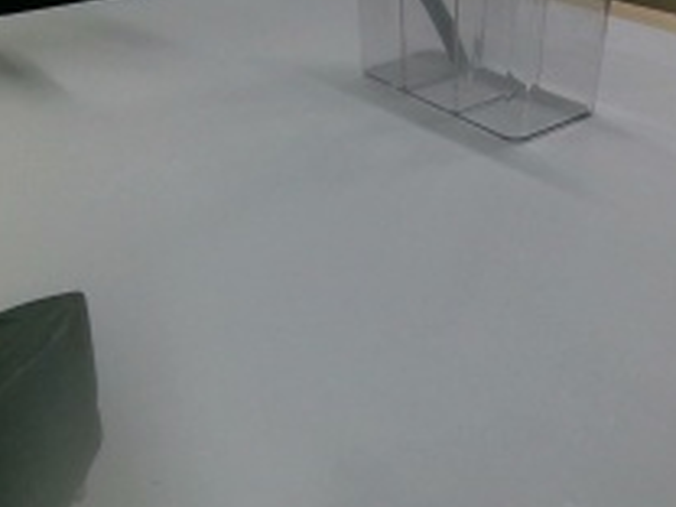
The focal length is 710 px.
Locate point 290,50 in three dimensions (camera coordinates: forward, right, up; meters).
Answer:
(0.460, -0.030, 0.131)

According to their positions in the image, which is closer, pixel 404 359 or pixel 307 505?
pixel 307 505

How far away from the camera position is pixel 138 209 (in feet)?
1.00

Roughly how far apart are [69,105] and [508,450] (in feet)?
1.08

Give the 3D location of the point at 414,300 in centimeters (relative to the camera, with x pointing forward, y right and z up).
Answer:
(23.7, 2.6, -1.6)

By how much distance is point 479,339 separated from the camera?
0.22 meters

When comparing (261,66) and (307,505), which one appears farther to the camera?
(261,66)

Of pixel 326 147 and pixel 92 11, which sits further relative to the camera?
pixel 92 11

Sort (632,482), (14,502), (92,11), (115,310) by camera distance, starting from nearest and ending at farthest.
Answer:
(14,502), (632,482), (115,310), (92,11)

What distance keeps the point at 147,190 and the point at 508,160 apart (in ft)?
0.53

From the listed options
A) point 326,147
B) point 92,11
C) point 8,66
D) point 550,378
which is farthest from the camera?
point 92,11

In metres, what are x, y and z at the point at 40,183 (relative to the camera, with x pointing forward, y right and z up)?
(0.330, -0.136, 0.032)

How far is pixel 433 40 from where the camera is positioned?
0.35 metres

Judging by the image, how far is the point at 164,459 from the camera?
0.622 ft

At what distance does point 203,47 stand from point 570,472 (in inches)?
15.31

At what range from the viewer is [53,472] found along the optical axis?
0.08 meters

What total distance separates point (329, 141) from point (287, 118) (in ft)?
0.12

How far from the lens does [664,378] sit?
19.6 centimetres

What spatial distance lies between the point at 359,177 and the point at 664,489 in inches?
7.30

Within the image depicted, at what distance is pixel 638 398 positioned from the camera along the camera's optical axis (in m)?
0.19

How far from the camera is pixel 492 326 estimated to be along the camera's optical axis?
0.22 meters

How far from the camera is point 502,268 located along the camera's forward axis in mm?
247

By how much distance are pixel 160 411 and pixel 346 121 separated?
7.89 inches
